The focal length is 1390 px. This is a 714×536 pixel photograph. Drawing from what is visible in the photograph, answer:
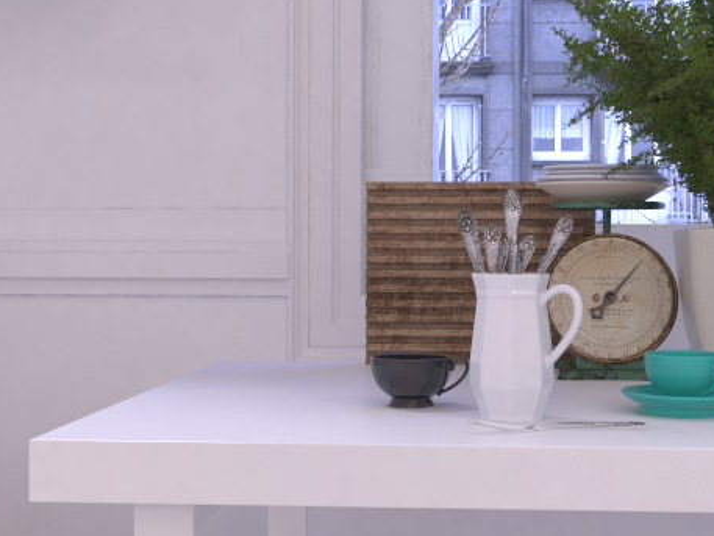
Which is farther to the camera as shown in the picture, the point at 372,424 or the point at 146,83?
the point at 146,83

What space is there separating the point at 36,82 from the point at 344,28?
0.48m

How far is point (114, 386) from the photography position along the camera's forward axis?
84.6 inches

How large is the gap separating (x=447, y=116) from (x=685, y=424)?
4.28 m

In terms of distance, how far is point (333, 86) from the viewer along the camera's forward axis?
82.7 inches

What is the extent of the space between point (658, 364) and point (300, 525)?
0.68 meters

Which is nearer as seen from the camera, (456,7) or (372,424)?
(372,424)

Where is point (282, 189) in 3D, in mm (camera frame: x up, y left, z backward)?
(119, 114, -2117)

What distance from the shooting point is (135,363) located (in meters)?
2.15

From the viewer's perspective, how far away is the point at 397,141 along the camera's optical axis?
84.0 inches

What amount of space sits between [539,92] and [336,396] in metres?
4.10

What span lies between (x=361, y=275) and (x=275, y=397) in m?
0.73

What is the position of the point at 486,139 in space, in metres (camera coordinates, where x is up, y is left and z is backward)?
(0.50, -0.51, -5.41)

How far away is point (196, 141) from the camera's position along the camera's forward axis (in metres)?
2.13

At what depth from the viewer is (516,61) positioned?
17.7ft

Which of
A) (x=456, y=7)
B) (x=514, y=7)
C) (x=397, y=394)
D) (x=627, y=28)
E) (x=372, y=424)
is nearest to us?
(x=372, y=424)

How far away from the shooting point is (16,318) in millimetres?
2165

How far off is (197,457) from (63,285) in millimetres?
1098

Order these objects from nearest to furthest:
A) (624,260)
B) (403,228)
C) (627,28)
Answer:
(627,28) → (624,260) → (403,228)

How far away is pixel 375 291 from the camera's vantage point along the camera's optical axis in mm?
1788

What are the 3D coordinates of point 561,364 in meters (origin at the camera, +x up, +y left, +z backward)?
(-0.12, -0.26, -1.72)

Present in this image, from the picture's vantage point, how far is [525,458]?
1075mm

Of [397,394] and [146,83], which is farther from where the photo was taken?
[146,83]
